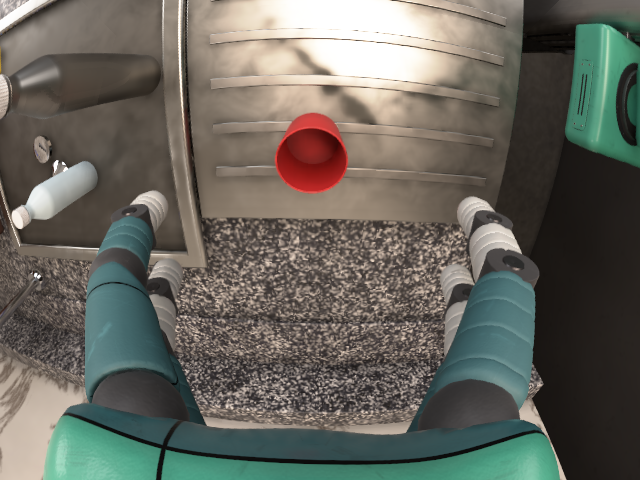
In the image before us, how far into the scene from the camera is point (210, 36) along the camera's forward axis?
1.109ft

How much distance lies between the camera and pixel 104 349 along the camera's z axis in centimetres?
4.3

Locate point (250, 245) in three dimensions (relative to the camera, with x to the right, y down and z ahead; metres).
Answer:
(-0.125, 0.010, 0.534)

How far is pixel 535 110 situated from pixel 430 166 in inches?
52.16

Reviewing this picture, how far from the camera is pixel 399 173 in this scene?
1.456ft

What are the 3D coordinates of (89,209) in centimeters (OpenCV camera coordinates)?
(-46.0, -6.1, 47.8)

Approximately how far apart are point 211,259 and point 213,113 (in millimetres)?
273

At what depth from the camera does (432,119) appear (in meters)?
0.406

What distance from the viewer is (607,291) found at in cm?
95.5

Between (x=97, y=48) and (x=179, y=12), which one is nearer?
(x=179, y=12)

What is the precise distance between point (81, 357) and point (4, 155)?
56.0 cm

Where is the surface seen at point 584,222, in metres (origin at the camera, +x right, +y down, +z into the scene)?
(1.368, -0.090, 1.138)

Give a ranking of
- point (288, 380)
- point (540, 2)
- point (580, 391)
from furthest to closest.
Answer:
1. point (580, 391)
2. point (288, 380)
3. point (540, 2)

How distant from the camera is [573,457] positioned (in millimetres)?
890

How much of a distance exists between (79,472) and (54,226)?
0.743 meters

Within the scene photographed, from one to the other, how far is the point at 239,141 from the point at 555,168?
5.759ft

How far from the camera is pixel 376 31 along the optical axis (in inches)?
13.55

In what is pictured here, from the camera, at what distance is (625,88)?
0.774 feet

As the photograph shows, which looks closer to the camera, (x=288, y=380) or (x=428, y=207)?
(x=428, y=207)

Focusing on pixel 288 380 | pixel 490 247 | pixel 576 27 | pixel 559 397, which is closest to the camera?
pixel 490 247

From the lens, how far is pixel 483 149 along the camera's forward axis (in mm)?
426

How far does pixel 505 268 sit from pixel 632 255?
151.4 centimetres

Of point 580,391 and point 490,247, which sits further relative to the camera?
point 580,391
